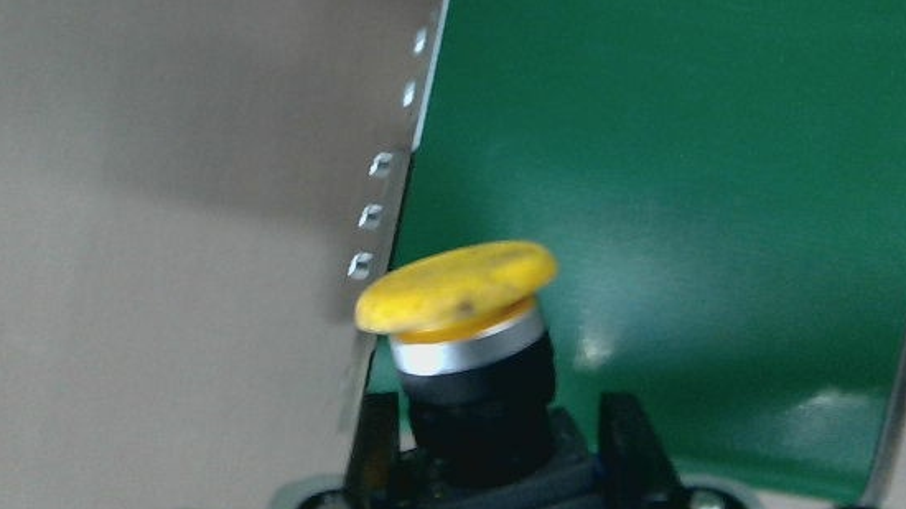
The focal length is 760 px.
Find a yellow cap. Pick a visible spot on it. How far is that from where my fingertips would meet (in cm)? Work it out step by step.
Where the fingertips would meet: pixel (506, 431), depth ≈ 16.0 cm
Yellow cap: pixel (455, 290), depth ≈ 13.9 cm
Forward = object depth - fingertip depth = 13.9 - 16.0 = -2.1 cm
Right of the fingertips ≈ -1.1 cm
Down from the fingertips ≈ -3.4 cm
Total distance = √(forward² + right² + down²) = √((-2.1)² + (-1.1)² + (-3.4)²) = 4.1 cm
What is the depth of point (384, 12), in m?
0.274
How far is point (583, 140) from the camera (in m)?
0.205
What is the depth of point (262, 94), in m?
0.272
